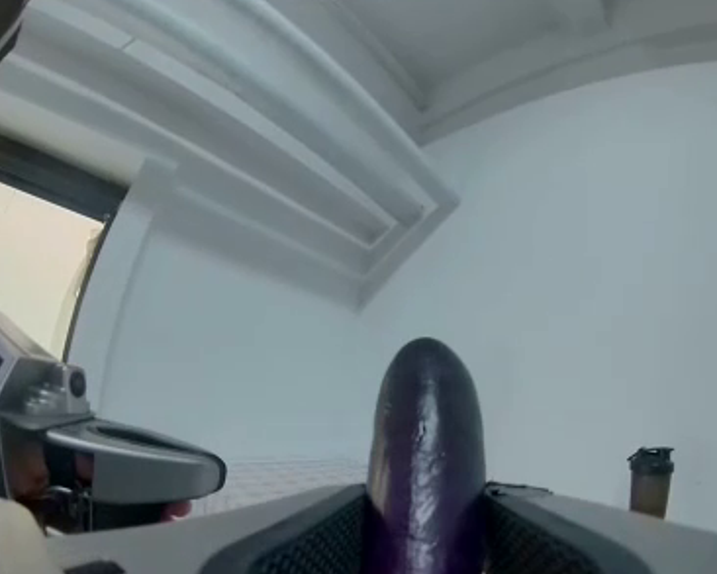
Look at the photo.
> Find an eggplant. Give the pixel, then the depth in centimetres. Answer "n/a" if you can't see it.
(424, 520), 7.6 centimetres
